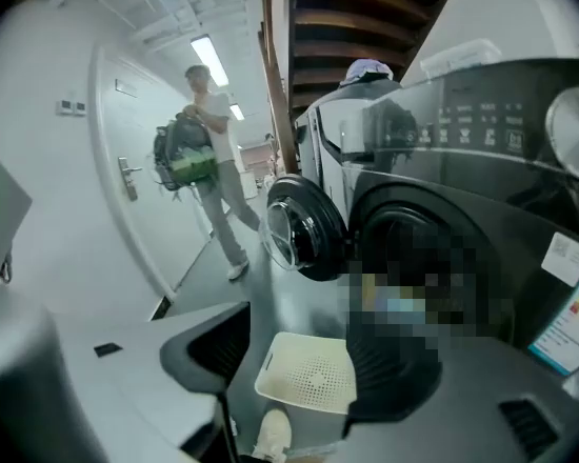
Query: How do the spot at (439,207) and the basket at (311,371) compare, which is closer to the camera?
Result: spot at (439,207)
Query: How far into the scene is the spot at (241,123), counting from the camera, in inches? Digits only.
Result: 162.6
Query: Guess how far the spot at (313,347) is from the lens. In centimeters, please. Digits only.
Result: 53.3
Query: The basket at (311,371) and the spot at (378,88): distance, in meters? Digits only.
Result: 1.153
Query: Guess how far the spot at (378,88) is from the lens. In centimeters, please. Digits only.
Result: 48.6
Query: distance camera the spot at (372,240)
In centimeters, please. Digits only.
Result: 42.1
